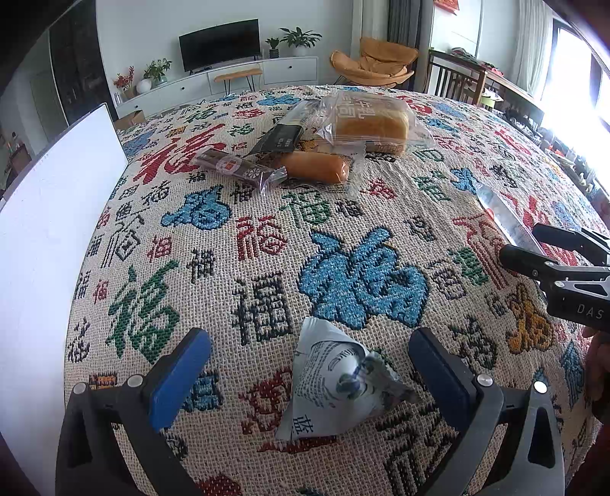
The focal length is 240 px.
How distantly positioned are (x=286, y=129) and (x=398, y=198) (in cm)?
12.2

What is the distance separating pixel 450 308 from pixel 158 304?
17.0 centimetres

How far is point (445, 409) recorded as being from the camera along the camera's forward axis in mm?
63

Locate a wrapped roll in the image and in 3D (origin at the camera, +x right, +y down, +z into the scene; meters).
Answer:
(317,168), at (0.006, -0.071, 0.169)

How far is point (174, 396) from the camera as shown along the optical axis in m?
0.066

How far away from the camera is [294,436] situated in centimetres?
7.7

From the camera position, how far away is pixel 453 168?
0.675 feet

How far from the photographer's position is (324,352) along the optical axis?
0.077 m

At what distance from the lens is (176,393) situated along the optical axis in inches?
2.68

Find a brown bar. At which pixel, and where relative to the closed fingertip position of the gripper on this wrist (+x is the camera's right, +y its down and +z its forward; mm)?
(236, 168), offset (-56, -108, 36)

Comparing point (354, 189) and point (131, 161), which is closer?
point (354, 189)

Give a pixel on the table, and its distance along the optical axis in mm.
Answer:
(267, 244), 143 mm

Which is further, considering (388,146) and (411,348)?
(388,146)

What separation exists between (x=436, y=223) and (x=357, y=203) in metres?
0.062

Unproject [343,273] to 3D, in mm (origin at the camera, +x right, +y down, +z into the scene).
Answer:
(20, 6, 130)

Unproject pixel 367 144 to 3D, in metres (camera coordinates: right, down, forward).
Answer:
(0.052, -0.103, 0.184)

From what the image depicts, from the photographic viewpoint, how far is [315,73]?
76.16 inches

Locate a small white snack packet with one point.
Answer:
(336,385)

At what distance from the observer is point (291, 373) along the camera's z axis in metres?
0.099

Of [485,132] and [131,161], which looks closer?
[131,161]

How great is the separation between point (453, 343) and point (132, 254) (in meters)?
0.217
